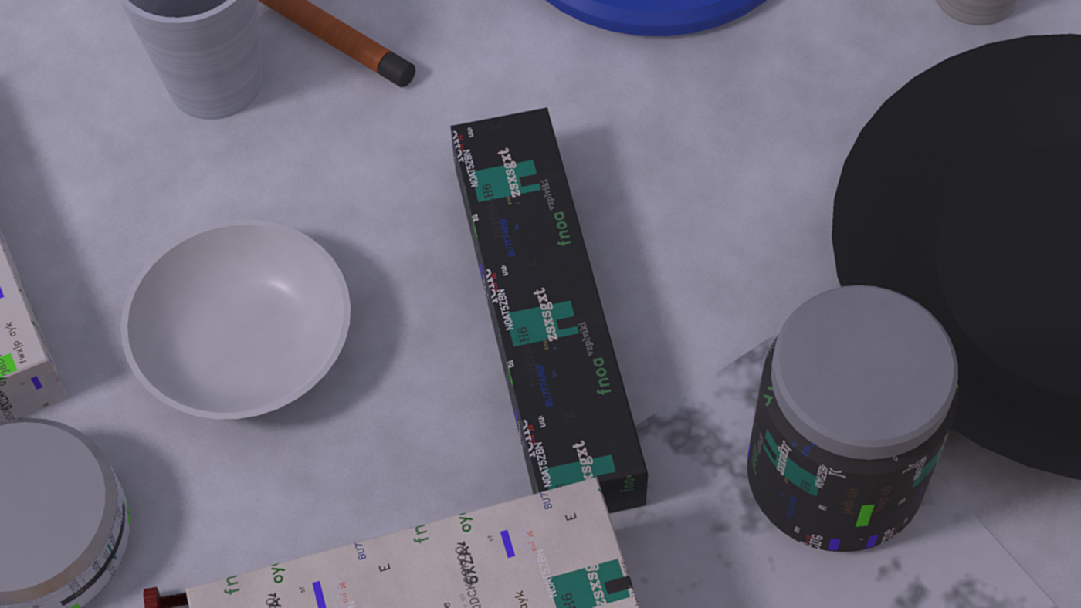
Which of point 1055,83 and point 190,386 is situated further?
point 1055,83

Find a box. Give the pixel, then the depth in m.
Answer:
(547, 309), 0.829 m

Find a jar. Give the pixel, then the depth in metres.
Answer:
[851,417], 0.722 metres

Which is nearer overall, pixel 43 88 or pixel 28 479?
pixel 28 479

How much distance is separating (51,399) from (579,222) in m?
0.255

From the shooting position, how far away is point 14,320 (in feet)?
2.718

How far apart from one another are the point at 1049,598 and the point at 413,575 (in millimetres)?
271

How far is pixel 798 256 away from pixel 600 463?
158 millimetres

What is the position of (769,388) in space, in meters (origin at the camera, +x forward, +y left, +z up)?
(0.749, -0.091, -0.034)

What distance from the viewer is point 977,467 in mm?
826

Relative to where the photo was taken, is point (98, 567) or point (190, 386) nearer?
point (98, 567)

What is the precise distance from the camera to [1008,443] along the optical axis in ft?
2.648

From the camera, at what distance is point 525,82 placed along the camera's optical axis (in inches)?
36.78

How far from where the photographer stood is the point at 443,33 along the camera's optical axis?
95.0 cm

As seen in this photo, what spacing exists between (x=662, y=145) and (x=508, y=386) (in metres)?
0.154

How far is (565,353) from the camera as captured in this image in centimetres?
81.8

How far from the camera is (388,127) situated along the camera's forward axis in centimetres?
92.2

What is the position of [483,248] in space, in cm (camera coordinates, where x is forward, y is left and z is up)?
(84.6, 2.5, 2.5)

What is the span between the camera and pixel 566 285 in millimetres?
835
